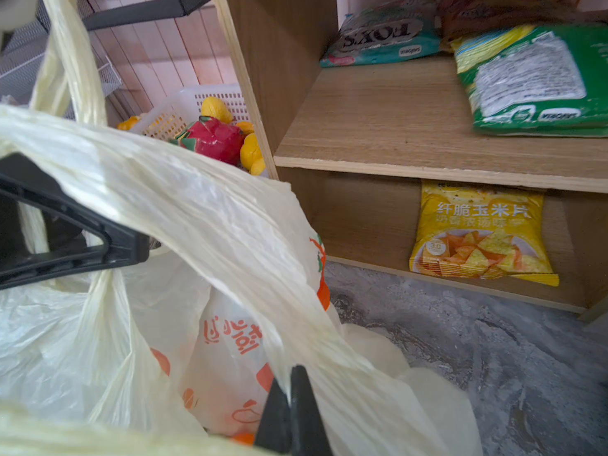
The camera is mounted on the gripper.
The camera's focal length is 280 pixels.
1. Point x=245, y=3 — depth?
It's roughly 7.7 inches from the lens.
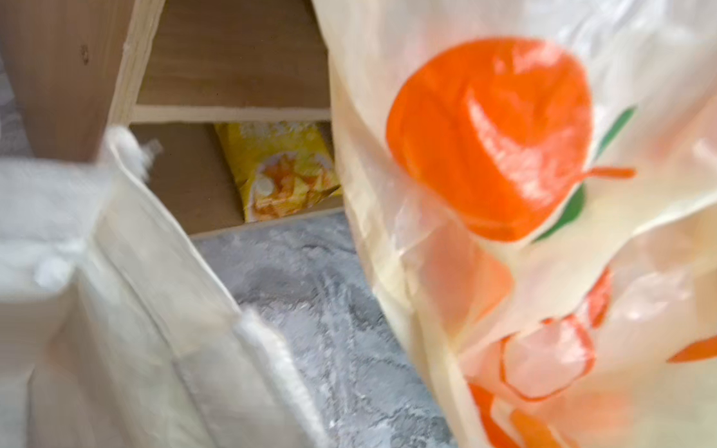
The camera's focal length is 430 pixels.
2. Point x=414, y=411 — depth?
It's roughly 17.8 inches from the lens.
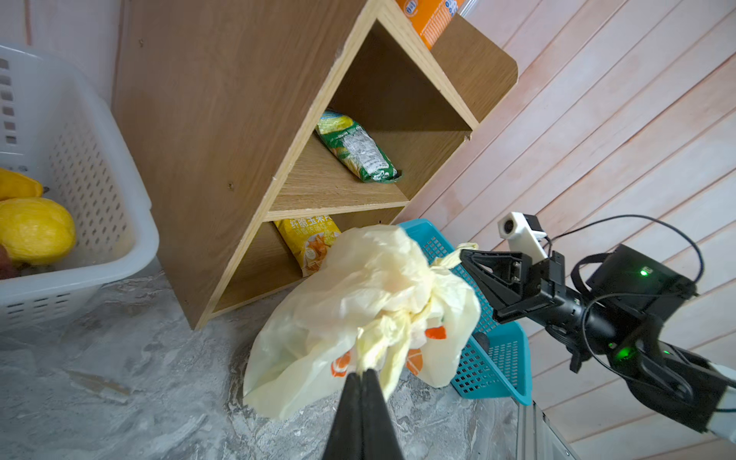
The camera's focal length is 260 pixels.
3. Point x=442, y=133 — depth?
It's roughly 16.2 inches from the lens.
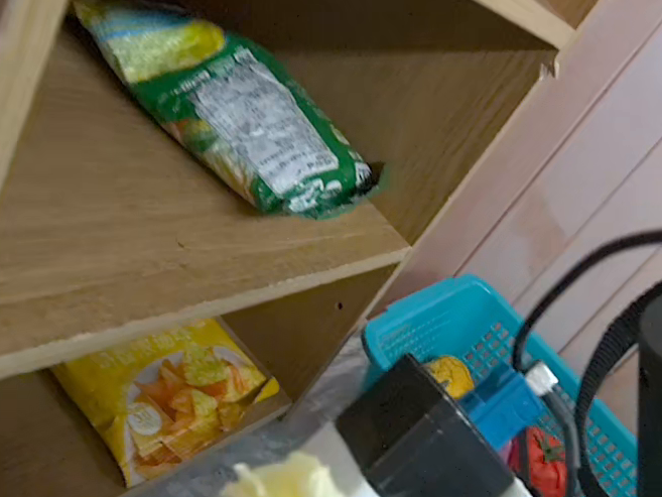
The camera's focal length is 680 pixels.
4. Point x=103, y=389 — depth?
It's roughly 15.7 inches from the lens.
